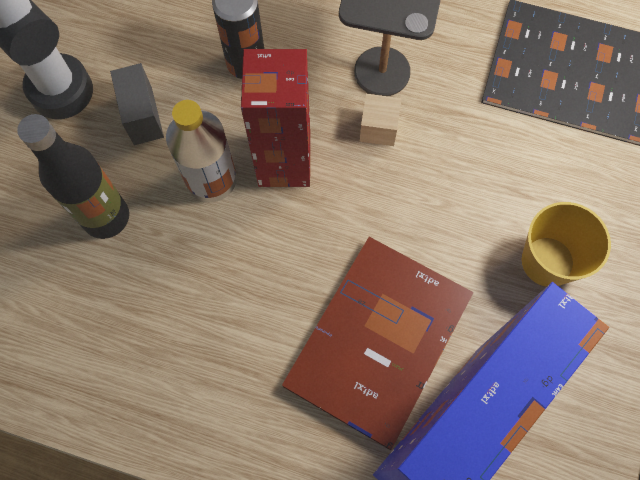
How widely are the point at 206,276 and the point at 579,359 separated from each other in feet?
1.532

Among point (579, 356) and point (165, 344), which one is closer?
point (579, 356)

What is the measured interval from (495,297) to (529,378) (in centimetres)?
32.5

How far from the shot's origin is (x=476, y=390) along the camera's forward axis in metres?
0.531

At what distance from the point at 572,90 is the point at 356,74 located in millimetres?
281

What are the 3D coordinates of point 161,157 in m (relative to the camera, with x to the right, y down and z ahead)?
(-0.202, -0.105, 0.915)

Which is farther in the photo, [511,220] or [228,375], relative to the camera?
[511,220]

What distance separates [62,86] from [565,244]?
0.651m

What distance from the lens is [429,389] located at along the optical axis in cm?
81.9

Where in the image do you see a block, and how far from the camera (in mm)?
(380, 119), 881 mm

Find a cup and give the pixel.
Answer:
(565, 244)

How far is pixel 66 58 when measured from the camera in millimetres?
923

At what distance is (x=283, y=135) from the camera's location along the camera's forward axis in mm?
768

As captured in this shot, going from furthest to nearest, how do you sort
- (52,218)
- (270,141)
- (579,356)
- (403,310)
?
1. (52,218)
2. (403,310)
3. (270,141)
4. (579,356)

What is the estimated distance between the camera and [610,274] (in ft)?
2.825

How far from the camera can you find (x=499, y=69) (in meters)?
0.942

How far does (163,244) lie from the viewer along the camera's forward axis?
878 millimetres

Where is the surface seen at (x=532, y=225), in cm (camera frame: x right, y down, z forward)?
(23.6, -1.6, 79.6)

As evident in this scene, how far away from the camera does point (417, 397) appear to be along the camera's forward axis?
800 mm
